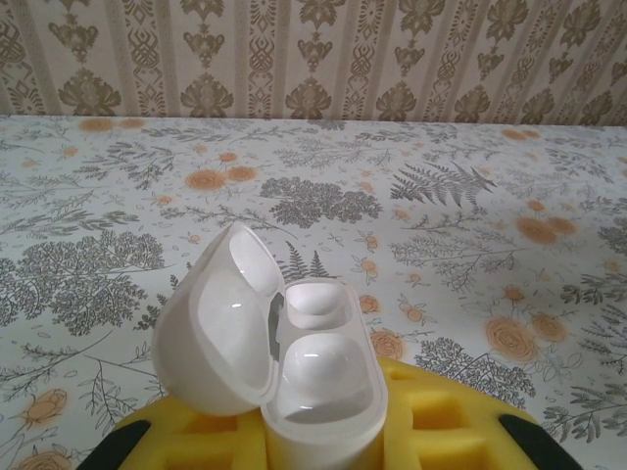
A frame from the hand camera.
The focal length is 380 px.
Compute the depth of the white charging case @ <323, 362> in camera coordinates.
77 mm

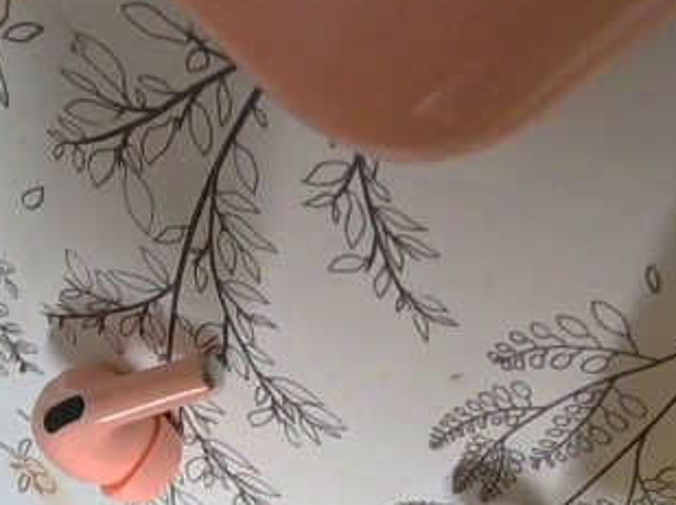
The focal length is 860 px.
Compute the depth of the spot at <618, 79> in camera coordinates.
70 mm

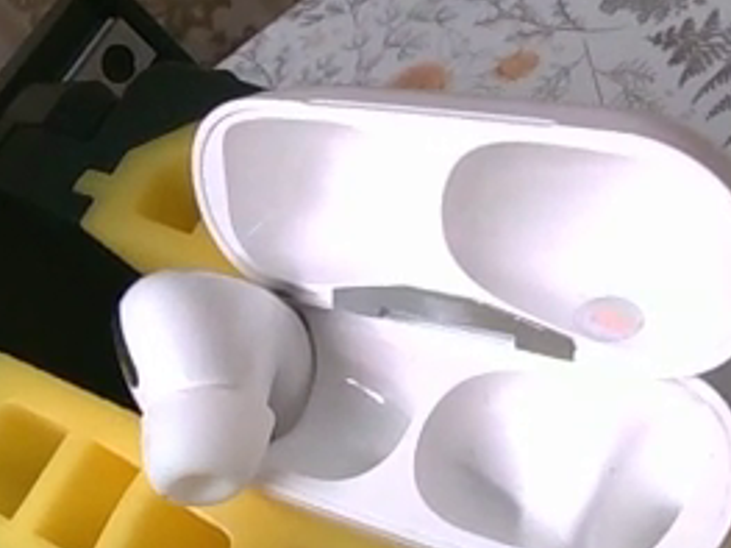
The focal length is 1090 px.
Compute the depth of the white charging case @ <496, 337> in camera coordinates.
100 mm

